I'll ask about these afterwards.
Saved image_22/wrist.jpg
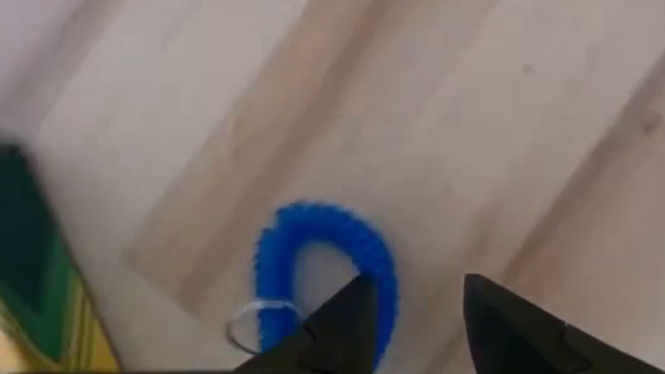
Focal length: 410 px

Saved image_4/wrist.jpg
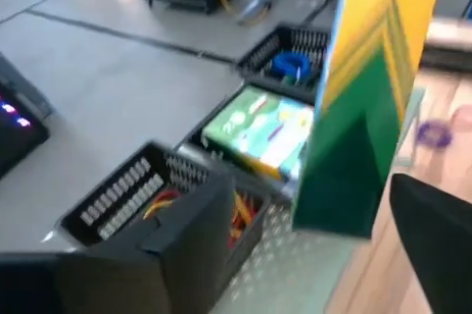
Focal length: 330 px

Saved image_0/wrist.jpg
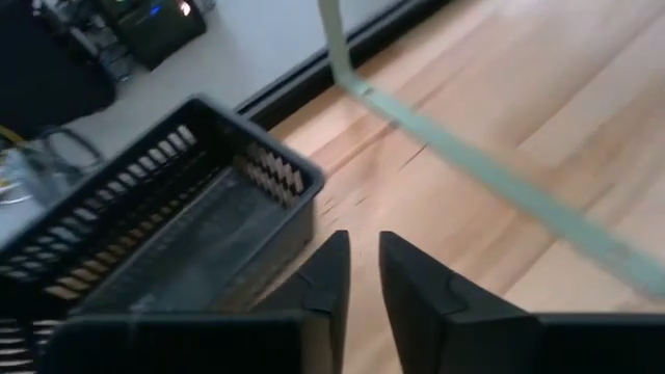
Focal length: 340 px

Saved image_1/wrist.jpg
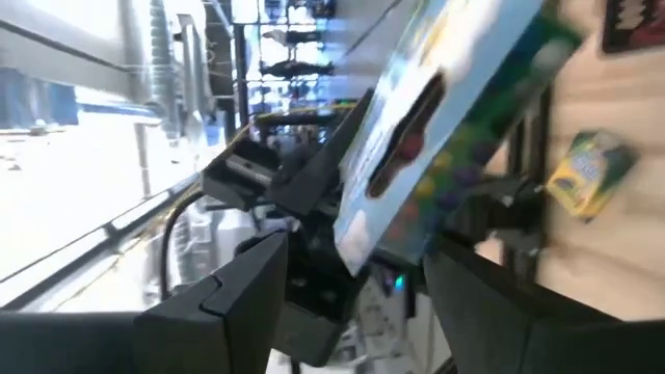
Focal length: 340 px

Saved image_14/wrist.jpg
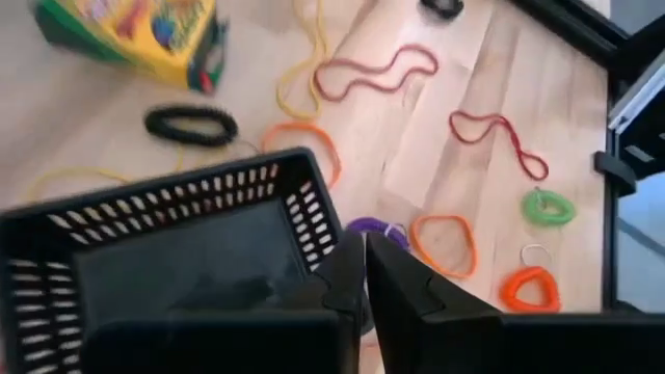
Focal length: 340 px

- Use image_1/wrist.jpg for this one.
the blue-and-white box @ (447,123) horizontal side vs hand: Right
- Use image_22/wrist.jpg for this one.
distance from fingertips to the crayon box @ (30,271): 10.6 cm
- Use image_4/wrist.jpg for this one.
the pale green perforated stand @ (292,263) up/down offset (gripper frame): Down by 14.1 cm
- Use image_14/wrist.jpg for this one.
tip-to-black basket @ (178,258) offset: Left by 10.9 cm, down by 5.7 cm, forward by 8.6 cm
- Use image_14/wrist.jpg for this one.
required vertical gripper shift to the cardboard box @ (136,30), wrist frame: Up by 8.0 cm
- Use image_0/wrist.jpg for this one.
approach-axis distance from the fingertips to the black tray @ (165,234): 10.1 cm
